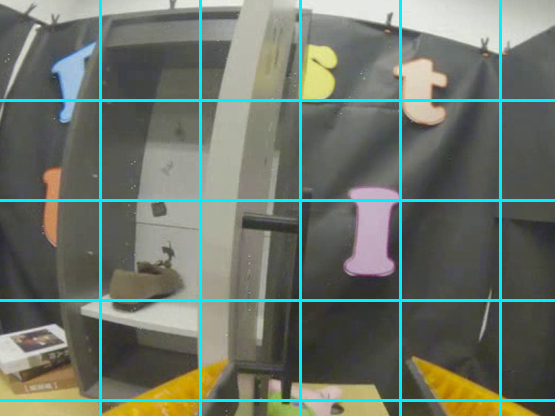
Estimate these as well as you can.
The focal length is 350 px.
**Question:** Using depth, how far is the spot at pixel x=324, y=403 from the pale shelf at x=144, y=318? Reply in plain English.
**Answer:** 0.499 metres

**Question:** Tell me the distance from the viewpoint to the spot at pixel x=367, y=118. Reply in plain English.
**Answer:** Roughly 1.039 metres.

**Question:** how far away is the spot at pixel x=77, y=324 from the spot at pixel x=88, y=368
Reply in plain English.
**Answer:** approx 0.131 metres

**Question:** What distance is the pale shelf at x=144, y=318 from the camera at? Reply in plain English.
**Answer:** I'd say 0.560 metres.

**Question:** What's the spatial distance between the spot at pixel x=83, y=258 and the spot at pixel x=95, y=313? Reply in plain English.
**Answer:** Around 0.122 metres, point to point.

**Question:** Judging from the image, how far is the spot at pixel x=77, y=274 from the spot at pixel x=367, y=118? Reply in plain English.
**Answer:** About 0.935 metres, straight-line.

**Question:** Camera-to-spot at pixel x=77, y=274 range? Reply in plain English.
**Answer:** It's 0.575 metres away.

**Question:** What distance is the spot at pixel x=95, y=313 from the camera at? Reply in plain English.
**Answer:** It's 0.567 metres away.

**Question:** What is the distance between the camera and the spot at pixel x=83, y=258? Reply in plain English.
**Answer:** I'd say 0.594 metres.

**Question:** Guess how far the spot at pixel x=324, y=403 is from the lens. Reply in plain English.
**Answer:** Roughly 0.714 metres.

